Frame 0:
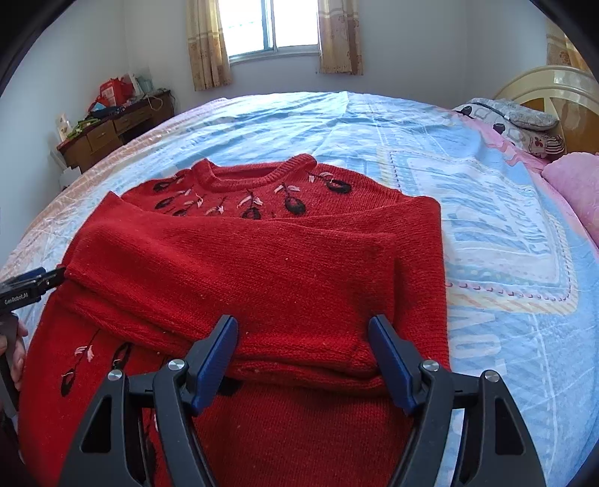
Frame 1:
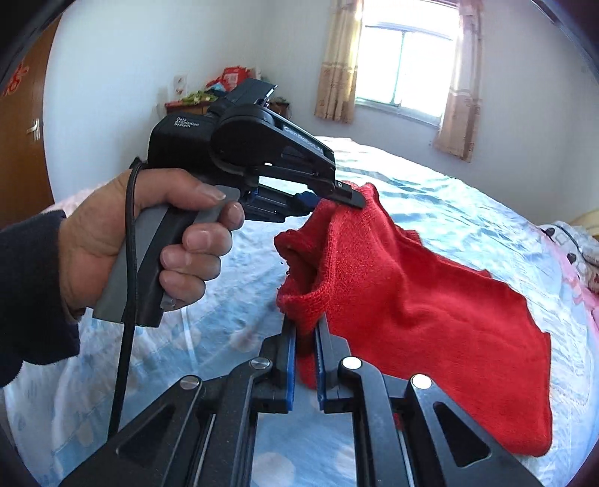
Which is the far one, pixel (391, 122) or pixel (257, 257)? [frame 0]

pixel (391, 122)

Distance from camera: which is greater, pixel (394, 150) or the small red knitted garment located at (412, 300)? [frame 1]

pixel (394, 150)

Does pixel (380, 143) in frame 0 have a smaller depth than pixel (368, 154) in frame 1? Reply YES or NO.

YES

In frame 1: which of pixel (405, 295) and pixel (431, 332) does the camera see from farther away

pixel (405, 295)

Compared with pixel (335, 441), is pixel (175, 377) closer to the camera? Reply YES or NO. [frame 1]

NO

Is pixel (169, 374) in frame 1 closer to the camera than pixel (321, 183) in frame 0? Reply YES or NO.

YES

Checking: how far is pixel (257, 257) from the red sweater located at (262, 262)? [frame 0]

6 millimeters

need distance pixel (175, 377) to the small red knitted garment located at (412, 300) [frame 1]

225 millimeters

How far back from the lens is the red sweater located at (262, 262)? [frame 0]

139 millimeters

